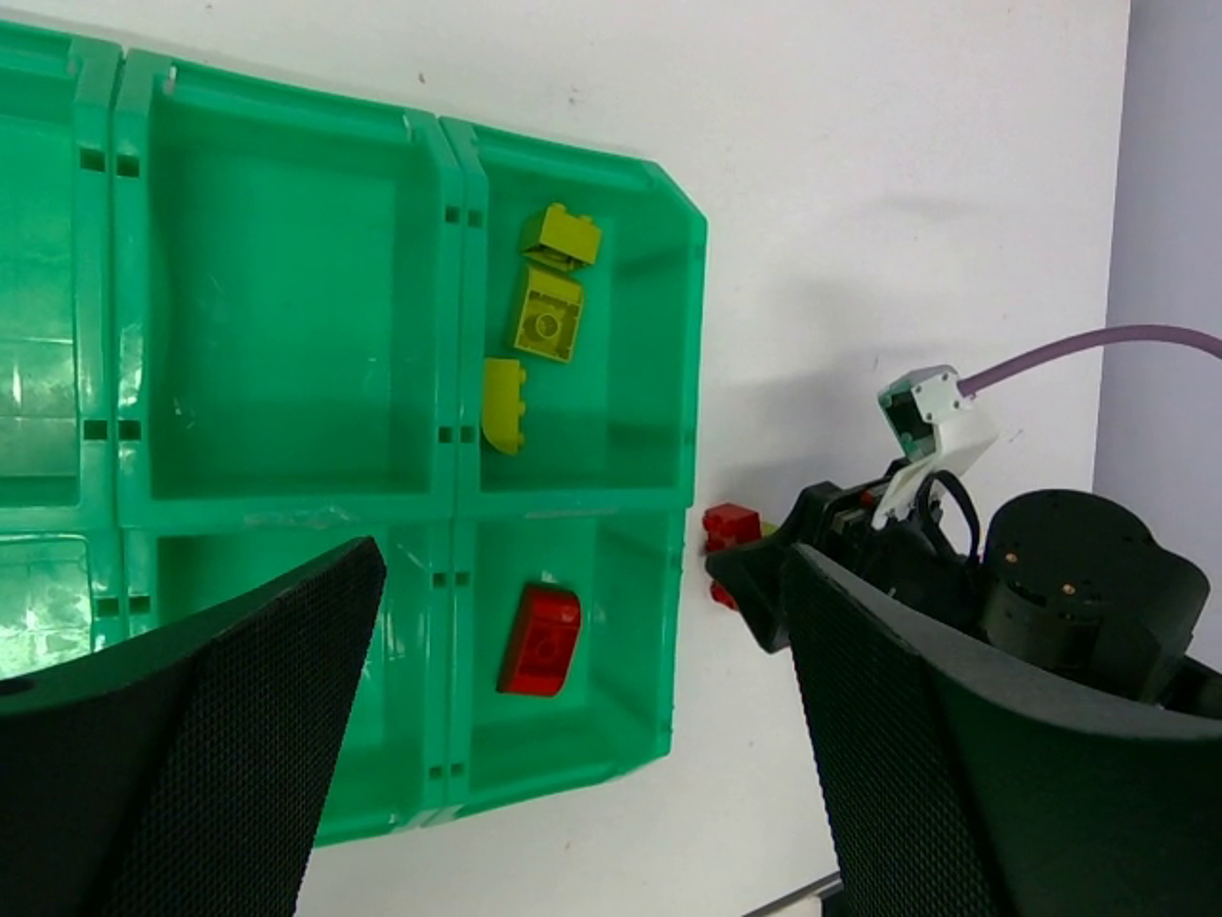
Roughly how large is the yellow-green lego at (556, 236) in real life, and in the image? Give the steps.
Physical span ≈ 3.7 cm
Edge pixels: (528, 224), (596, 253)
Span in the image = √((596 - 528)² + (253 - 224)²) = 74 px
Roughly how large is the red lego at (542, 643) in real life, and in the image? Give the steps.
Physical span ≈ 6.0 cm
Edge pixels: (529, 693), (557, 588)
Span in the image = √((557 - 529)² + (693 - 588)²) = 109 px
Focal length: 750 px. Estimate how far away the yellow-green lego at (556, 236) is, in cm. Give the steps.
Depth = focal length · physical span / span in the image = 750 · 3.7 / 74 = 37.5 cm
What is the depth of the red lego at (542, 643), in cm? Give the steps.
Depth = focal length · physical span / span in the image = 750 · 6.0 / 109 = 41.3 cm
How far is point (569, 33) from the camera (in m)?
0.396
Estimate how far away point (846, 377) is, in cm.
52.1
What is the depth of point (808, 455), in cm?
51.5
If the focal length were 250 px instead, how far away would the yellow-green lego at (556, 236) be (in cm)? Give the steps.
Depth = focal length · physical span / span in the image = 250 · 3.7 / 74 = 12.5 cm
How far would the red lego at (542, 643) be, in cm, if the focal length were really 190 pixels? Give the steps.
Depth = focal length · physical span / span in the image = 190 · 6.0 / 109 = 10.5 cm
